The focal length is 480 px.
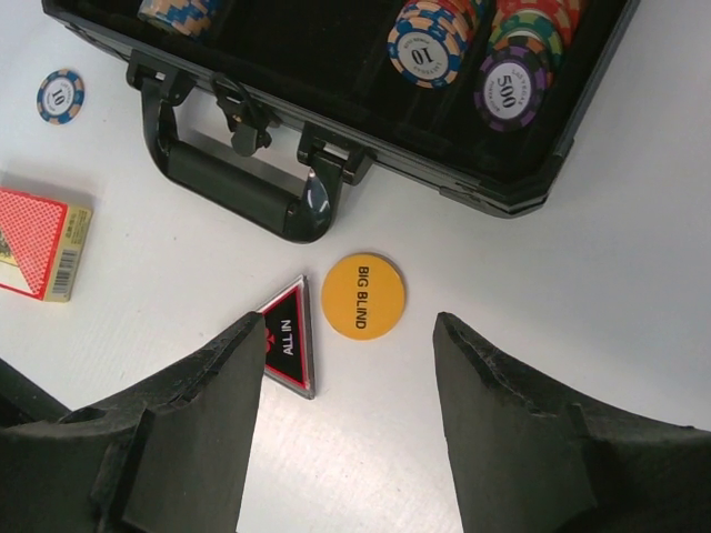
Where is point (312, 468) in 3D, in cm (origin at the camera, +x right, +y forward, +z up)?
(-2.4, 27.0, -11.4)

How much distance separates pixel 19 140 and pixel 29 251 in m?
0.099

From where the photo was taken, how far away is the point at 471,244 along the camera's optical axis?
0.257 metres

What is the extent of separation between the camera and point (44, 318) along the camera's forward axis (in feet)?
1.082

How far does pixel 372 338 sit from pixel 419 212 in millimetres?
74

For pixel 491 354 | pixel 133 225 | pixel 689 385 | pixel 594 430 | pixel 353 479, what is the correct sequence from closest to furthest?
pixel 594 430, pixel 491 354, pixel 689 385, pixel 353 479, pixel 133 225

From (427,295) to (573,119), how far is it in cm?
11.2

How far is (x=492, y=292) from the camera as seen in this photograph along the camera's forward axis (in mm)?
251

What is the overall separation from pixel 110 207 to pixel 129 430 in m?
0.301

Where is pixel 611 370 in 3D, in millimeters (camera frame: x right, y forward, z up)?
(125, 233, -51)

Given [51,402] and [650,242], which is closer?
[650,242]

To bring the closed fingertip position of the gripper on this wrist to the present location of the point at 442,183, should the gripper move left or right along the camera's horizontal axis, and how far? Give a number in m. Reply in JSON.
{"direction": "right", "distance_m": 0.044}

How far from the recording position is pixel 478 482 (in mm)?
97

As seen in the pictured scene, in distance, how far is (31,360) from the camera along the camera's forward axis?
1.083ft

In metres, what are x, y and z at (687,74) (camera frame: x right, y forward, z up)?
(0.165, 0.236, 0.095)

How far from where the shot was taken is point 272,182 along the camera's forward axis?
0.291 metres

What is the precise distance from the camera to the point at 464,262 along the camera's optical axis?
0.257 meters

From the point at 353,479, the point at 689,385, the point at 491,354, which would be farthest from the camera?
the point at 353,479

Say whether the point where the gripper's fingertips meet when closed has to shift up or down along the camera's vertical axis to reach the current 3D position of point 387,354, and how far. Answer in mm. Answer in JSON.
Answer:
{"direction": "down", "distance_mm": 32}

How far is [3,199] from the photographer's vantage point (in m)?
0.322

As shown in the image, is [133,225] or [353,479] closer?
[353,479]

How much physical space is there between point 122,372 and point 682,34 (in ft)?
1.222

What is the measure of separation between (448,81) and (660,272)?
5.60 inches

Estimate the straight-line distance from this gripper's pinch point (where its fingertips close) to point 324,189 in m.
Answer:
0.114

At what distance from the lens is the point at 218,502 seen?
95 millimetres

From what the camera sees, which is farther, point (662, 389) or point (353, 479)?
point (353, 479)

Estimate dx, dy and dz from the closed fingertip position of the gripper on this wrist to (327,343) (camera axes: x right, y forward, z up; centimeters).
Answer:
(-1.4, 12.4, -2.7)
